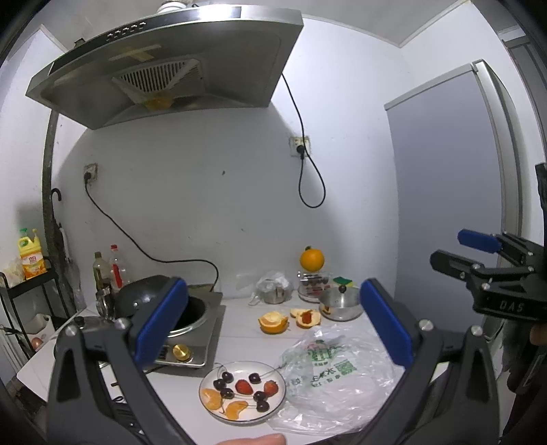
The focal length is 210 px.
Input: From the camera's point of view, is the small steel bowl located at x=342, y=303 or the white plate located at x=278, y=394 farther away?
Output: The small steel bowl.
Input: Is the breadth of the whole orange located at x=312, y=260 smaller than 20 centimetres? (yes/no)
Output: Yes.
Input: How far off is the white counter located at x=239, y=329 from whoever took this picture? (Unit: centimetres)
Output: 62.5 centimetres.
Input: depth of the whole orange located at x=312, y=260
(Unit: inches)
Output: 30.0 inches.
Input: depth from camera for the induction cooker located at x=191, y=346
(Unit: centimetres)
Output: 41.9 centimetres.
